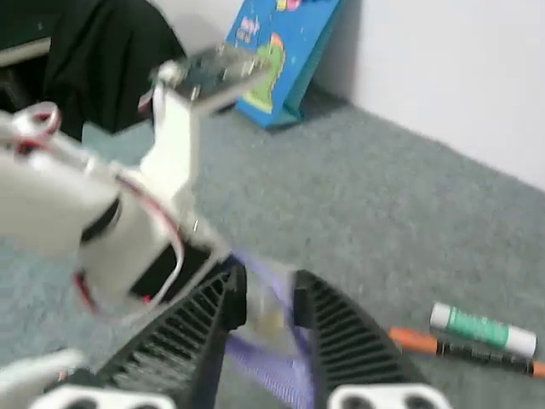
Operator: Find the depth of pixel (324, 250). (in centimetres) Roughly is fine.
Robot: About 43 cm.
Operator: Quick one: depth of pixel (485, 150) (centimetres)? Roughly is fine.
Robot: About 51 cm.
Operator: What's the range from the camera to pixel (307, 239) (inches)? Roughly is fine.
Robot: About 17 in.
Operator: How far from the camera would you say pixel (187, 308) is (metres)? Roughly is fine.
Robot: About 0.10 m.
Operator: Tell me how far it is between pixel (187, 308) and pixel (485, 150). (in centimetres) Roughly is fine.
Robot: About 52 cm.
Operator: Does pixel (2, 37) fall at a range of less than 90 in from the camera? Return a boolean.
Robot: True
